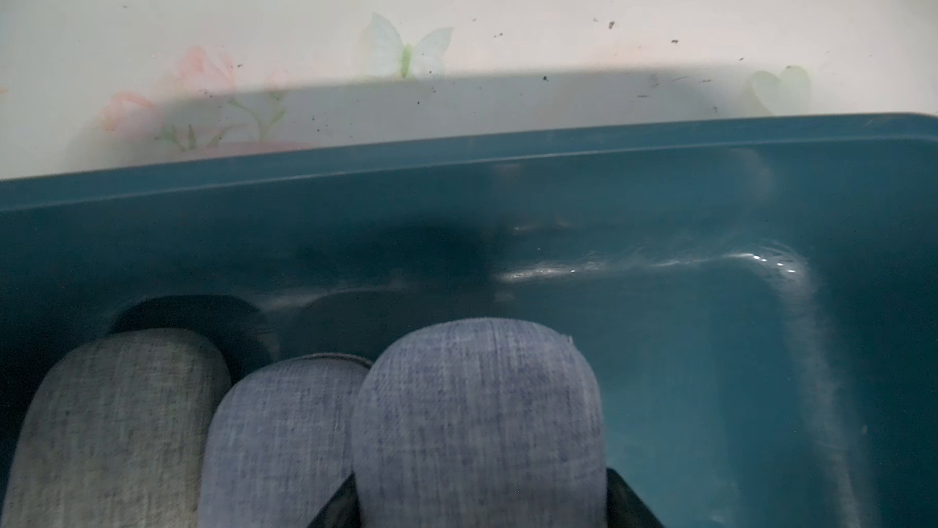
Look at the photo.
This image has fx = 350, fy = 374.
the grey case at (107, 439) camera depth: 11 cm
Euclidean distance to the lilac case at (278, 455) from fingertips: 6 cm
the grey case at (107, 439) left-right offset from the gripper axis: Left 12 cm
